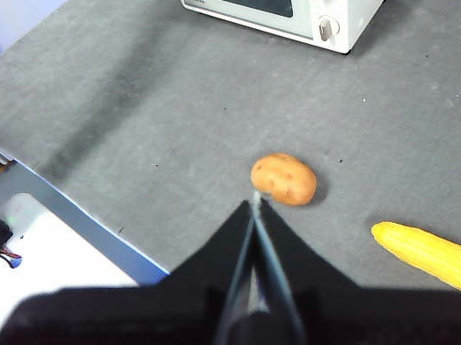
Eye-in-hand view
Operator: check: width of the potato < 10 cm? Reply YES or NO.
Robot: YES
